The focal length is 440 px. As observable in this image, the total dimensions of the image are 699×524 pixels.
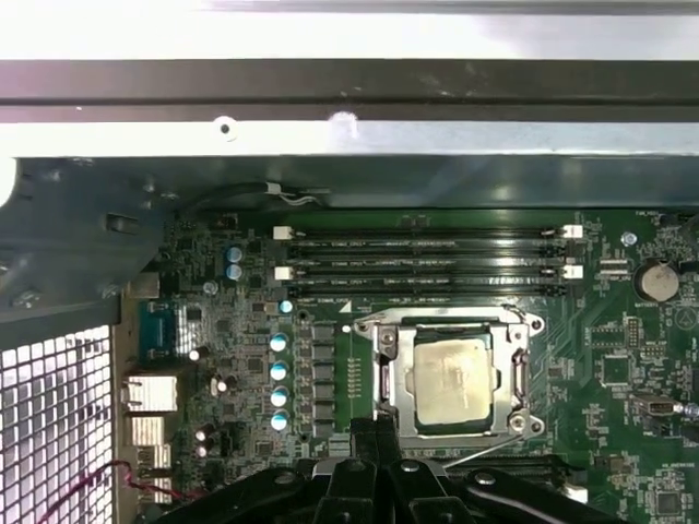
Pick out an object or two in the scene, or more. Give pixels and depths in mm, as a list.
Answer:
- thin bright metal rod (481,450): 232 mm
- green motherboard (612,360): 236 mm
- cpu cover (450,330): 230 mm

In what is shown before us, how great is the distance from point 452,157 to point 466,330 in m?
0.158

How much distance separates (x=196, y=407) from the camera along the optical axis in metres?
0.231

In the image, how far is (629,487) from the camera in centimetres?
23.6

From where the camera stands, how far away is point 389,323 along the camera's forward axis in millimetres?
231

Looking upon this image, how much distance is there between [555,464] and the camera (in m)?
0.228

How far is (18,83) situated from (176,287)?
15.8 centimetres

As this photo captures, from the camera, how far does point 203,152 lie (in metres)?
0.084

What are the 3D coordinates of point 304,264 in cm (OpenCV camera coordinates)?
(-2.3, -0.1, 22.9)

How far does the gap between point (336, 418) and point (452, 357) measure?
0.070m

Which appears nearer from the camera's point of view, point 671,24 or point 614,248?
point 671,24

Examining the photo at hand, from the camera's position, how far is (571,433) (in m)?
0.235

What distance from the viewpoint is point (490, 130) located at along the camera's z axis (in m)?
0.084

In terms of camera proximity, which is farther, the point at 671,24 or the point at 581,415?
the point at 581,415

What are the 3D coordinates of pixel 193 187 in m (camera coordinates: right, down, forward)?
(-0.060, -0.031, 0.170)

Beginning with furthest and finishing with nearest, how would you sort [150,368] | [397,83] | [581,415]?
[581,415], [150,368], [397,83]

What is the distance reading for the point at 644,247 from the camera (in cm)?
23.6

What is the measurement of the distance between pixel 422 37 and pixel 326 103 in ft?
0.073
